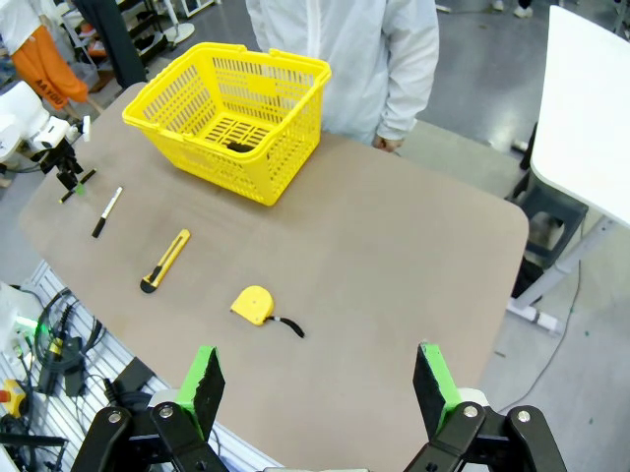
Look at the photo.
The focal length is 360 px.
Input: Distance of the tape measure at (254, 304) from camera < 0.9 meters? Answer in JSON.
Output: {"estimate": true}
Input: Distance of the point at (598, 370) from camera < 3 meters? Answer in JSON.
Output: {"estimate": true}
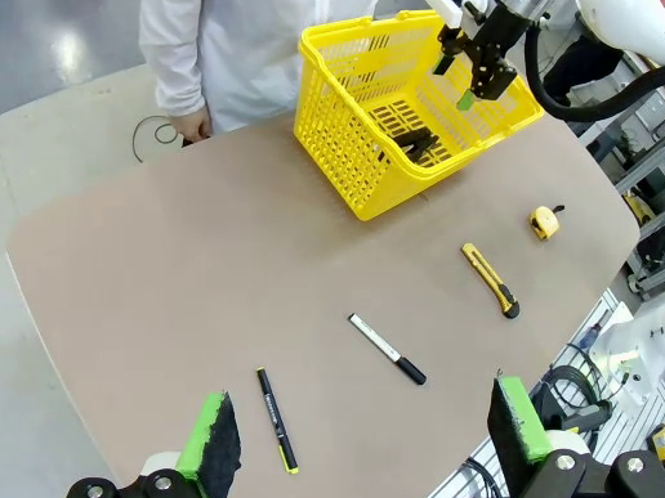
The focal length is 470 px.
Input: Distance of the point at (61, 409) from camera < 0.52 meters? Answer in JSON.
Output: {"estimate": false}
Input: Distance of the pen at (276, 418) from camera < 0.41 meters? Answer in JSON.
Output: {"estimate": false}
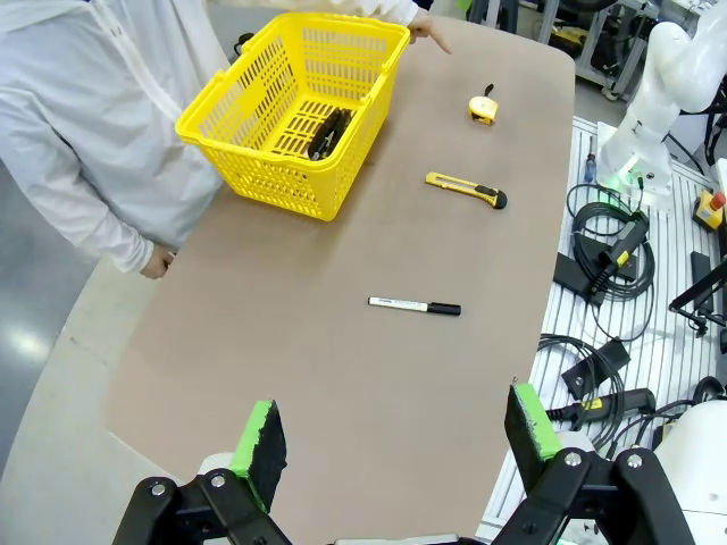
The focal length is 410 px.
Input: Distance of the pen at (327, 130) from camera < 0.4 meters? Answer in JSON.
Output: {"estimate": false}
Input: Distance of the point at (98, 484) from camera < 0.51 meters? Answer in JSON.
Output: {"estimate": false}
